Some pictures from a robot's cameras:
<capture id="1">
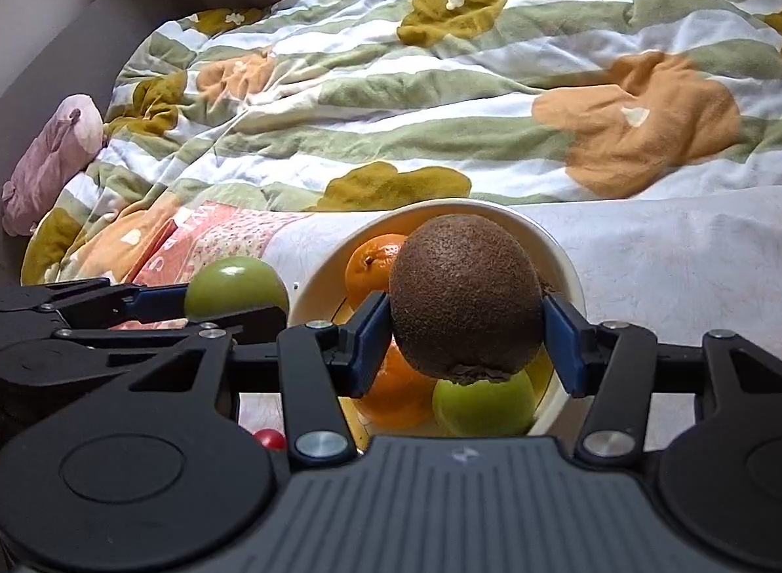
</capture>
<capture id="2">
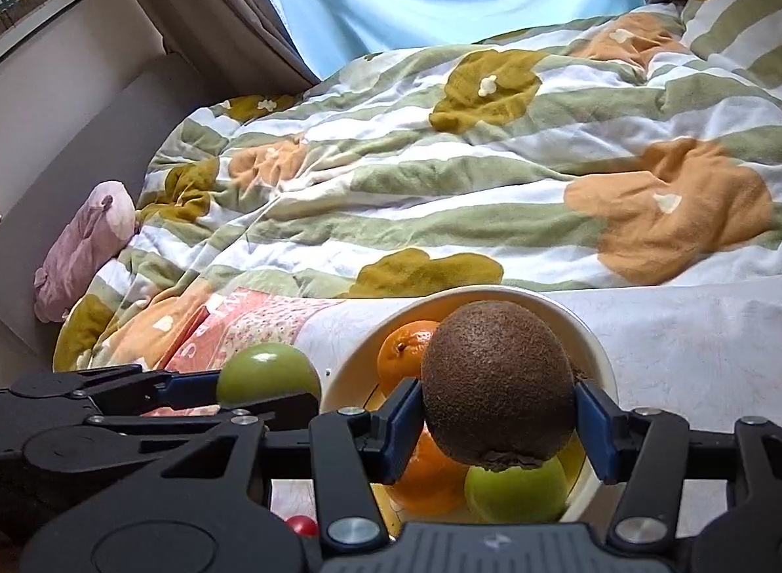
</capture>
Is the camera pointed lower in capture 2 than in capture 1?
no

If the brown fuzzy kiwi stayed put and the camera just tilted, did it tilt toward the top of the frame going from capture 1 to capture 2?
yes

